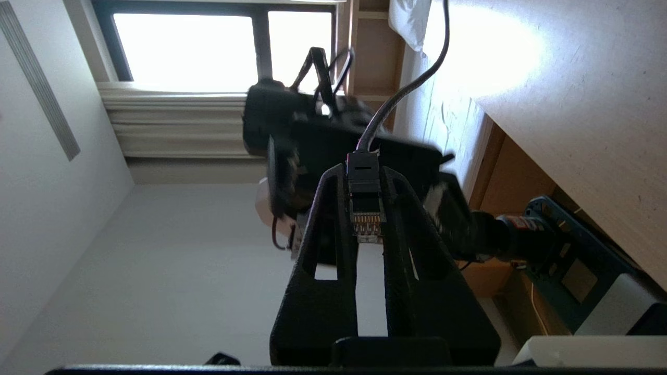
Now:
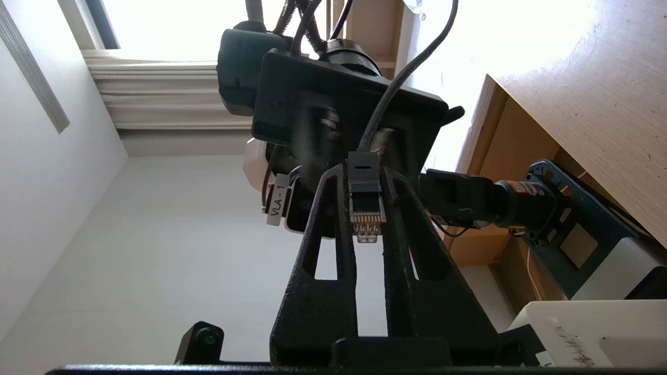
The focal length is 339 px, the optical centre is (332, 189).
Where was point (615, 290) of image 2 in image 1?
[616, 326]
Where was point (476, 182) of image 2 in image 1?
[477, 216]
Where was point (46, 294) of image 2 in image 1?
[44, 322]
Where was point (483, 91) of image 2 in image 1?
[482, 129]
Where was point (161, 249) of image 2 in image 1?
[163, 277]
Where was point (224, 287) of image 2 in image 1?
[224, 317]
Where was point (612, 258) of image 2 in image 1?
[612, 293]
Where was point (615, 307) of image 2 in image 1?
[617, 343]
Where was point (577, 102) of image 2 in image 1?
[571, 144]
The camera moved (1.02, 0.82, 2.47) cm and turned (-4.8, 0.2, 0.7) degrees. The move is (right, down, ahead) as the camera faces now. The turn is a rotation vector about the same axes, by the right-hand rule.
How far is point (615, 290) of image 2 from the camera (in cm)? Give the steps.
Same point in image 1: (616, 326)
Lens distortion: small
With the camera's turn undone = (616, 326) rotated by (4.8, -0.2, -0.7) degrees = (607, 290)
Shift in x = 607 - 615 = -8 px, too small to triangulate
Depth by eye ≈ 44.2 cm
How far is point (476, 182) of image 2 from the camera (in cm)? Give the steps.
Same point in image 1: (477, 216)
Lens distortion: small
With the camera's turn undone = (477, 216) rotated by (4.8, -0.2, -0.7) degrees = (475, 186)
Shift in y = 186 - 182 = 4 px, too small to triangulate
Depth by eye ≈ 54.4 cm
